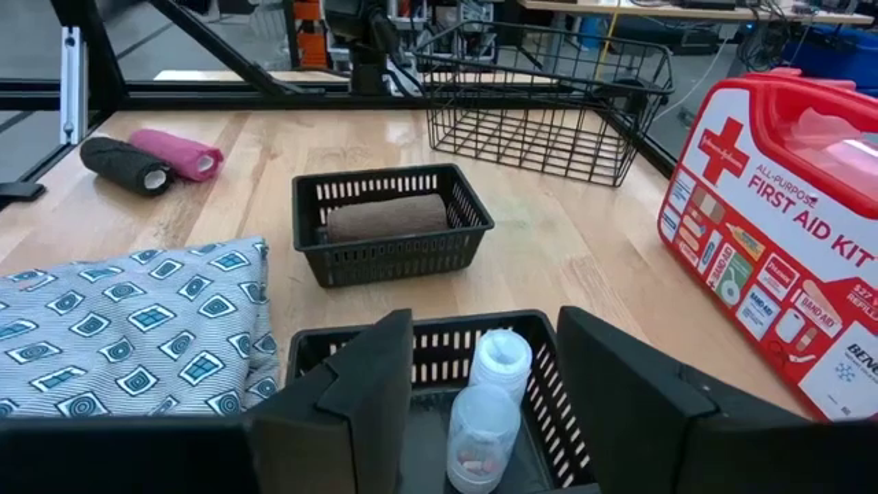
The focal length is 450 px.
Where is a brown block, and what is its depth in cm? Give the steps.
Location: (387, 217)
Edge pixels: (326, 227), (445, 212)
Span in the image = sqrt((445 - 326)**2 + (227 - 212)**2) = 120 px
Actual span ~ 10.6 cm
Depth = focal length * actual span / span in the image = 450 * 10.6 / 120 = 39.8 cm
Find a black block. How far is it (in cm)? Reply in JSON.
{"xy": [125, 163], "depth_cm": 44.8}
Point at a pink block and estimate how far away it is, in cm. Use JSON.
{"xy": [176, 153], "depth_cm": 47.8}
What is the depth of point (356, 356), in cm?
7.7
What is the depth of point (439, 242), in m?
0.355
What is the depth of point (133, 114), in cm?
62.7
